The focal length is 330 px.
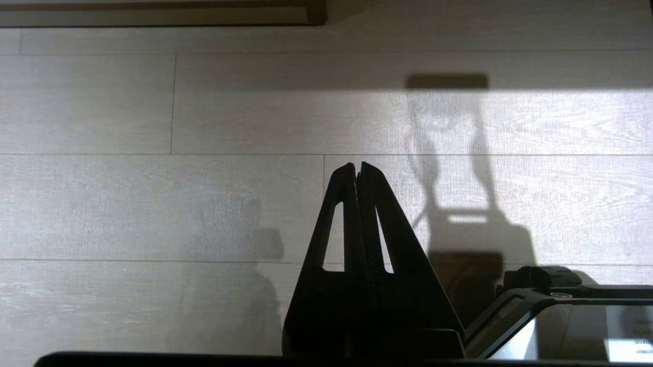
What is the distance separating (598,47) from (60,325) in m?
1.110

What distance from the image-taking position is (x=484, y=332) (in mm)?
384

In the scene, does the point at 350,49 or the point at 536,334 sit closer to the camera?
the point at 536,334

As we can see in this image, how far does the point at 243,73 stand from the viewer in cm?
62.6

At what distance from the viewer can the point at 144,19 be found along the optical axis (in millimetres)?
609

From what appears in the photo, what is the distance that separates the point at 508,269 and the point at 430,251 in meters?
0.141

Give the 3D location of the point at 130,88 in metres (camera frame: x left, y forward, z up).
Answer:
(0.378, 0.631, 0.184)

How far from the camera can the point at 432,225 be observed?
1.948 feet

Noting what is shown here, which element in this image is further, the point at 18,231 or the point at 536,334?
the point at 18,231

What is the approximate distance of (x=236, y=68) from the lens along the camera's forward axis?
0.628 metres

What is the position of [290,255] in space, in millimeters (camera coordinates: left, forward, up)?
(69, 597, -125)

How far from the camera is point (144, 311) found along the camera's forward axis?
599mm

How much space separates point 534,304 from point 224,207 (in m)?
0.490

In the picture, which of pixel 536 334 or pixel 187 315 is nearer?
pixel 536 334

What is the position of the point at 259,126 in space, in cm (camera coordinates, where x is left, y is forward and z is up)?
(12.7, 61.8, 10.9)

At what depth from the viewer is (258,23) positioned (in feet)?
2.046

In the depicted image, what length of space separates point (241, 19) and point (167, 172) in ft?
1.032

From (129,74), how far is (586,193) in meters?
0.873

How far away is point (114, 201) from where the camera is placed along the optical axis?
61.7 cm

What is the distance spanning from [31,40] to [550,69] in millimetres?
986

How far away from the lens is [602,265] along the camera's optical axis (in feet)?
1.899
